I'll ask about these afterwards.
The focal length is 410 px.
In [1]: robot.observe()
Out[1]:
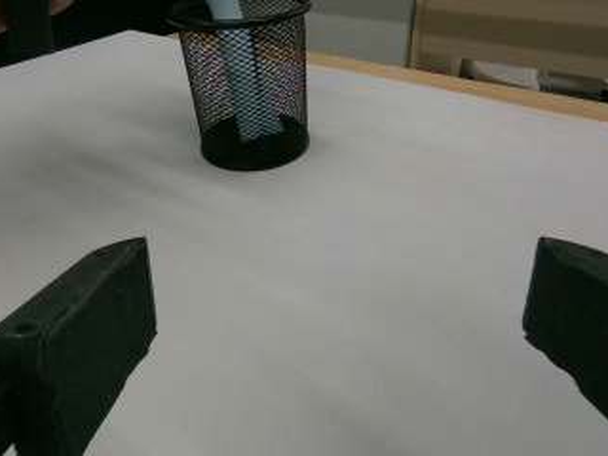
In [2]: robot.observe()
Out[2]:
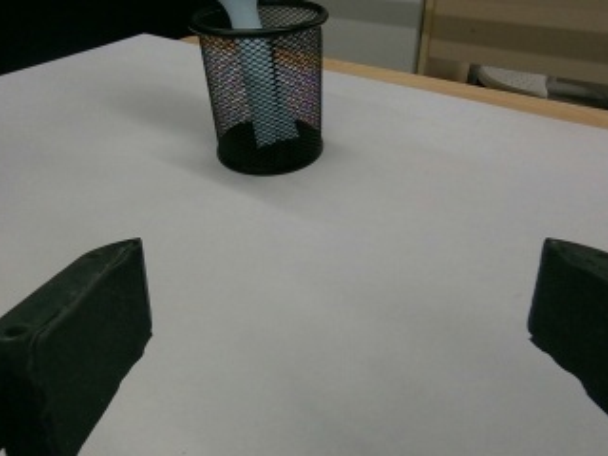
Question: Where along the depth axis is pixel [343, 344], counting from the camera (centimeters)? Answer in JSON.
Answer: {"estimate_cm": 18.3}

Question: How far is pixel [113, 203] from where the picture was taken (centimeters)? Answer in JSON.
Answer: {"estimate_cm": 27.4}

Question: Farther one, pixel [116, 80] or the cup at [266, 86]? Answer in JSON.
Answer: {"estimate": "pixel [116, 80]"}

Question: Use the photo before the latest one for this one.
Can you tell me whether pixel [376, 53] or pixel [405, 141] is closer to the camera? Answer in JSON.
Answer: {"estimate": "pixel [405, 141]"}

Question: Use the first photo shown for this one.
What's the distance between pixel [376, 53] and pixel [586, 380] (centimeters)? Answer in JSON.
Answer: {"estimate_cm": 154.6}

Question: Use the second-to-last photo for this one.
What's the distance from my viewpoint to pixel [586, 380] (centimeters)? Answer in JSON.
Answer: {"estimate_cm": 7.9}

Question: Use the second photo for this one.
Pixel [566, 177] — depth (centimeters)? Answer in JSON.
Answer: {"estimate_cm": 27.9}

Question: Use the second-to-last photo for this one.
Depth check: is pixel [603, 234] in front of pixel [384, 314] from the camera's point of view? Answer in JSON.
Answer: {"estimate": false}

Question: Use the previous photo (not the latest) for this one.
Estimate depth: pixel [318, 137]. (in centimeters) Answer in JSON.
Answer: {"estimate_cm": 32.4}

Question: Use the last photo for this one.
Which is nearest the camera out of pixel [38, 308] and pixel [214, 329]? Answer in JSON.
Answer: {"estimate": "pixel [38, 308]"}

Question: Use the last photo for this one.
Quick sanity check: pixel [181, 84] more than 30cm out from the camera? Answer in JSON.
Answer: {"estimate": true}

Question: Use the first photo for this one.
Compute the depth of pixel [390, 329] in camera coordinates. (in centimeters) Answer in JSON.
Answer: {"estimate_cm": 18.2}

